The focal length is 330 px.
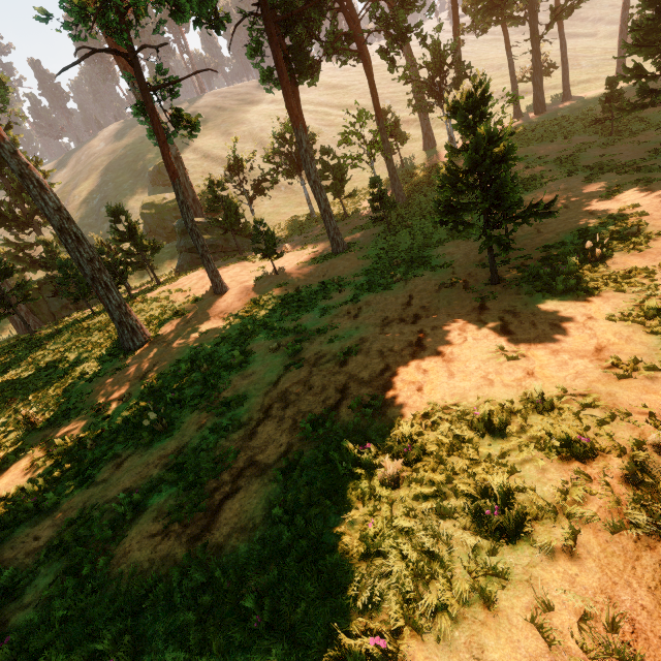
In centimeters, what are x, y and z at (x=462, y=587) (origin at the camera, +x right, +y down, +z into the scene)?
(141, 276, 355)

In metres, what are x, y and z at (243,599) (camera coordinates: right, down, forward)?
(-1.15, 3.54, 4.34)

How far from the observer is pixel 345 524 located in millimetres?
4770

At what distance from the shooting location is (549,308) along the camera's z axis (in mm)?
8898

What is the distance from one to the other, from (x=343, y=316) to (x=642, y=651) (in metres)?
11.4

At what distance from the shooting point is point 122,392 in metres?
12.5

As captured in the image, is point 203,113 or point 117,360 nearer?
point 117,360

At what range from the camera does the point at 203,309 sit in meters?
17.6

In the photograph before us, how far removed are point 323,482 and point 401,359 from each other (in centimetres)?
379

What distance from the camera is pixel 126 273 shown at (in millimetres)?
20766

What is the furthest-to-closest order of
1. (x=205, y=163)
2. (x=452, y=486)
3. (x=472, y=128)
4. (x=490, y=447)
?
(x=205, y=163), (x=472, y=128), (x=490, y=447), (x=452, y=486)

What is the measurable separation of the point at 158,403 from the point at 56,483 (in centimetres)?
324

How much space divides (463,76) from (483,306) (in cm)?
2647

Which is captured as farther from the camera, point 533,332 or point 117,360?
point 117,360

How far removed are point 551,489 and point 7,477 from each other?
14.1 metres

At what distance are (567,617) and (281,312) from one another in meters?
14.0

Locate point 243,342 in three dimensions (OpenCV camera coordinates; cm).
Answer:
(-360, 49, 1364)

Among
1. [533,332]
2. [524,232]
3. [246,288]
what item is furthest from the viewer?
[246,288]

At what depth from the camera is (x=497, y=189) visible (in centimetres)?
944

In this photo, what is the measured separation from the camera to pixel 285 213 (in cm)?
3869

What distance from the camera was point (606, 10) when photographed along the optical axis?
79.9m

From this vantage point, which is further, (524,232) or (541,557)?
(524,232)

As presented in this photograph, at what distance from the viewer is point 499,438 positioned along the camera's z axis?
513 centimetres
